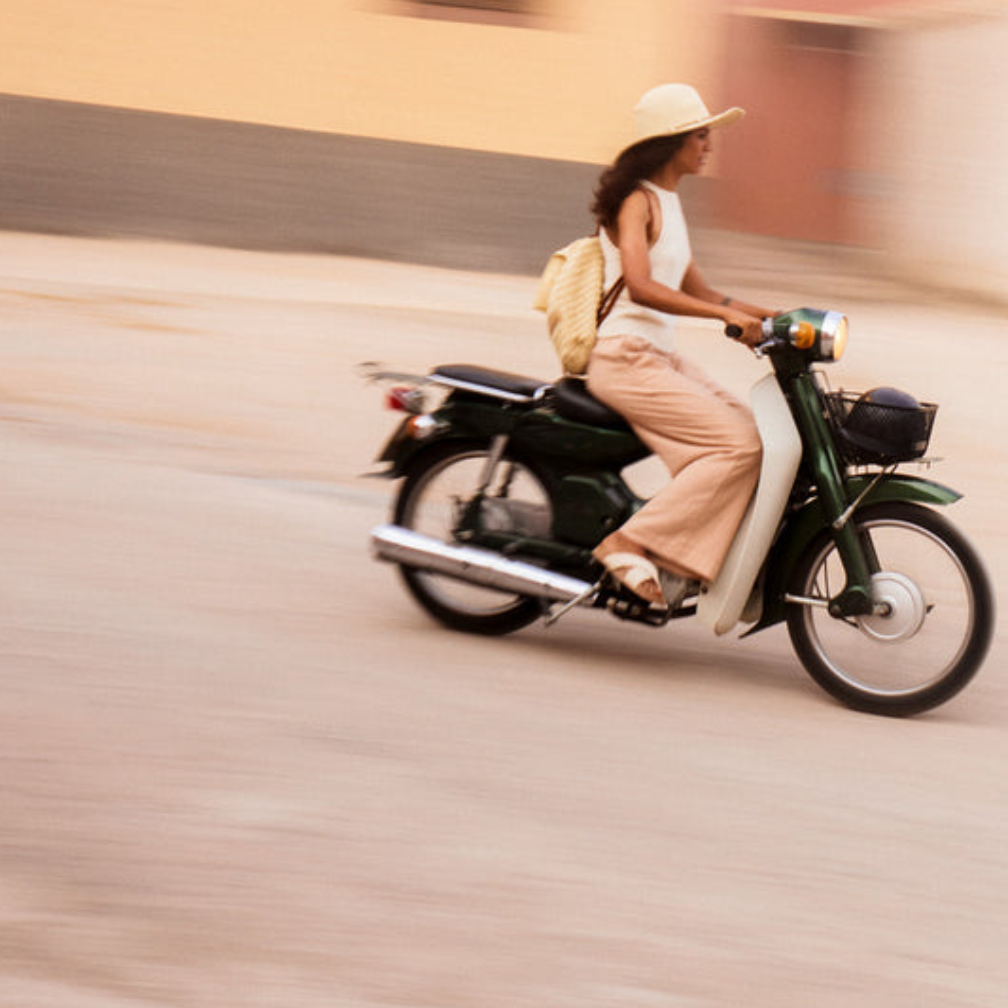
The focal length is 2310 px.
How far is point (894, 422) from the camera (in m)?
6.398
